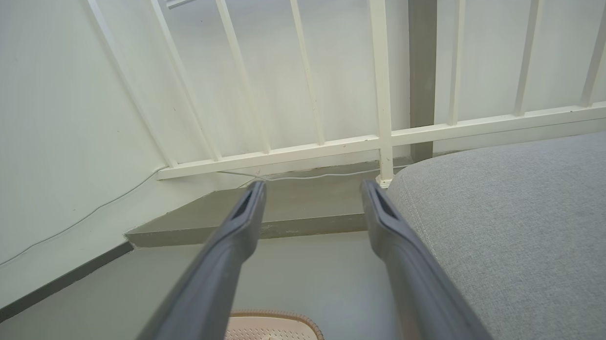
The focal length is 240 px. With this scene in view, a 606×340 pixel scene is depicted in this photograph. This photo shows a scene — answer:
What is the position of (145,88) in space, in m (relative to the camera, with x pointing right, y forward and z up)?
(-0.550, 0.822, 0.286)

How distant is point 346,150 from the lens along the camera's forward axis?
2.539 ft

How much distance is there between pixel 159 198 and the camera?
37.53 inches

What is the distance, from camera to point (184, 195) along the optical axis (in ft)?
3.324

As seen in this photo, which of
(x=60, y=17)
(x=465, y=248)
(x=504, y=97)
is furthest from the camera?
(x=504, y=97)

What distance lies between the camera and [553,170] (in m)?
0.298

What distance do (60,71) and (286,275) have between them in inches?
35.81

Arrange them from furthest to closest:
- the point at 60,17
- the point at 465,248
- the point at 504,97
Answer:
the point at 504,97 → the point at 60,17 → the point at 465,248

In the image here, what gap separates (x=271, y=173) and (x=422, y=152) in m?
0.633

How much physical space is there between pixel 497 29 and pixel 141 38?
45.23 inches

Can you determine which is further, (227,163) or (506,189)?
(227,163)

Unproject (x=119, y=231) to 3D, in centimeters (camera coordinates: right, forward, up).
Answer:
(-70.3, 89.9, -23.6)

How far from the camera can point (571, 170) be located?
287 millimetres

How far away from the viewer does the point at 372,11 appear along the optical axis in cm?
59.6

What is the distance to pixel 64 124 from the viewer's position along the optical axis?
2.355 feet

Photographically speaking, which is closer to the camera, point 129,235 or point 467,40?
point 467,40

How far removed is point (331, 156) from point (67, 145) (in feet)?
3.033

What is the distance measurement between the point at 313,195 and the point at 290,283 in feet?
1.033

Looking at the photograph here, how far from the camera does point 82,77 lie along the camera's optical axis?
0.716m

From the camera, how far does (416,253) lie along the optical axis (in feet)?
0.226

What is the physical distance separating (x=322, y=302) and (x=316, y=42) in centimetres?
83.2

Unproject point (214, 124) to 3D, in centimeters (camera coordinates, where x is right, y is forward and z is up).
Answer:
(-37.7, 101.4, 19.3)

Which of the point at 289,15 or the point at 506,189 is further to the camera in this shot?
the point at 289,15
